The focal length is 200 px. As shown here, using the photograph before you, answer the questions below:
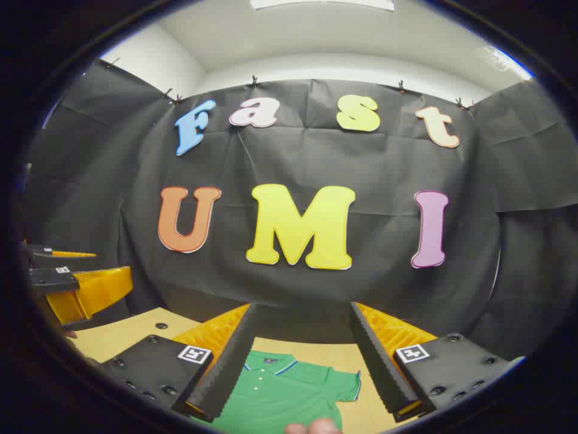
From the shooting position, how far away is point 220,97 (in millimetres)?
784

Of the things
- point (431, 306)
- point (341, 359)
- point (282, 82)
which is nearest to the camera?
point (341, 359)

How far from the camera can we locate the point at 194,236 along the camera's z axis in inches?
26.51

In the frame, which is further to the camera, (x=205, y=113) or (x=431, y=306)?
(x=205, y=113)

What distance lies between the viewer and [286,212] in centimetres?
65.2

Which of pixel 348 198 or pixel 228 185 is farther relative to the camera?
pixel 228 185

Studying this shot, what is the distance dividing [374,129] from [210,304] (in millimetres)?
1037

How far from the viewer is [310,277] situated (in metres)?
0.60

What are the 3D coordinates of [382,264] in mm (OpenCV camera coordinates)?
(302, 177, 563)

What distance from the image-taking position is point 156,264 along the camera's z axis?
0.67 metres

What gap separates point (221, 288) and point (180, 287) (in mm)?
198

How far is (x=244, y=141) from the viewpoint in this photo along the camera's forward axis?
28.69 inches

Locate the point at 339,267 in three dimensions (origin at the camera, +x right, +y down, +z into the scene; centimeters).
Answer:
(16.2, 18.3, 58.8)

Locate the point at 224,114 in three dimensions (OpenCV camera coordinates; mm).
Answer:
(-310, -545, 758)

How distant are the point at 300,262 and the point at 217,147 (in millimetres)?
616

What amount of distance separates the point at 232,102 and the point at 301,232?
0.79 m

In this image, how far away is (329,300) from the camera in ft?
1.88

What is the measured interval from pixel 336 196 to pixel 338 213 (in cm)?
6.7

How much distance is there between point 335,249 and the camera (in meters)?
0.60

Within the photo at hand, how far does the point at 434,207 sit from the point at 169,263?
105.5cm

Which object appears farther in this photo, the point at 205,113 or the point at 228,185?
the point at 205,113

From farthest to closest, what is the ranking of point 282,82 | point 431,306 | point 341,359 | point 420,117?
1. point 282,82
2. point 420,117
3. point 431,306
4. point 341,359

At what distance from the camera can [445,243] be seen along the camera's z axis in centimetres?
51.9
